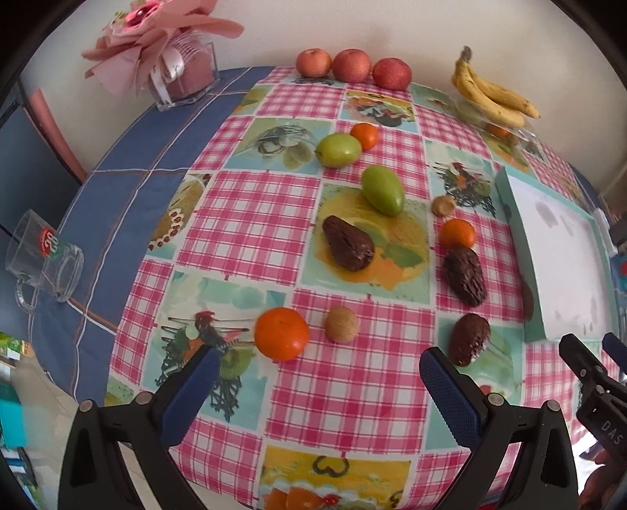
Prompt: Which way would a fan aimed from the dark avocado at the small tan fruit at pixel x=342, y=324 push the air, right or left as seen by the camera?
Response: left

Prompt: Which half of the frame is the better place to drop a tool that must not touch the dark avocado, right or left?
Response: left

